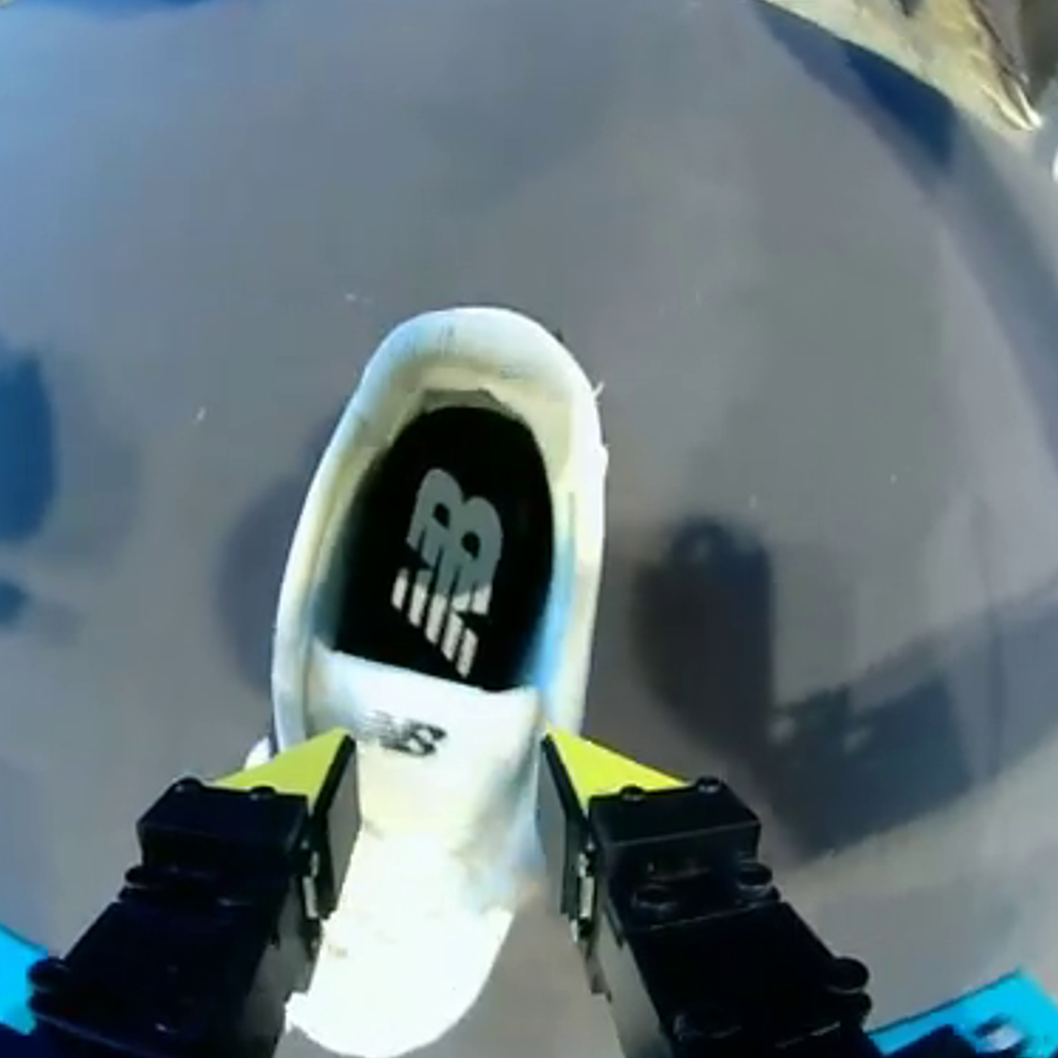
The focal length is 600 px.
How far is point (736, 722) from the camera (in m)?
0.22
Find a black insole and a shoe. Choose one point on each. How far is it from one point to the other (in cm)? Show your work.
Black insole: pixel (451, 541), depth ≈ 17.9 cm
Shoe: pixel (434, 632), depth ≈ 18.2 cm
Difference across the image ≈ 2.9 cm
Depth difference = 18.2 - 17.9 = 0.3 cm
Distance = √(difference across the image² + depth difference²) = √(2.9² + 0.3²) = 2.9 cm
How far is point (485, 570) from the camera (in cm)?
17.8
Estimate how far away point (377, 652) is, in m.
0.18
